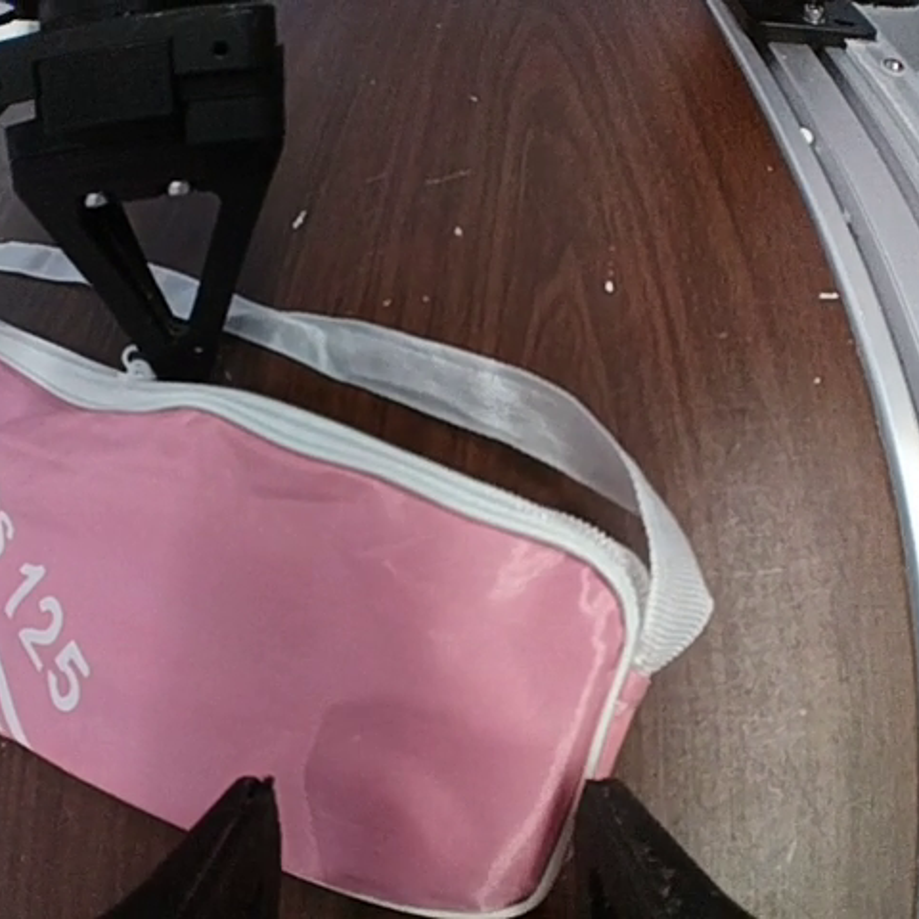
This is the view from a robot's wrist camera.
Figure out whether the white strap near [494, 401] lies left or right of the hand. Tell me briefly.

The white strap near [494, 401]? right.

Should the end effector go left or right so it's aligned with the pink bag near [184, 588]? Tell me briefly.

Confirmed: left.

Vertically, in the gripper's view, how far is the white strap near [494, 401] from the jaws' center line? Answer in a sentence.

Move 1.5 inches up.

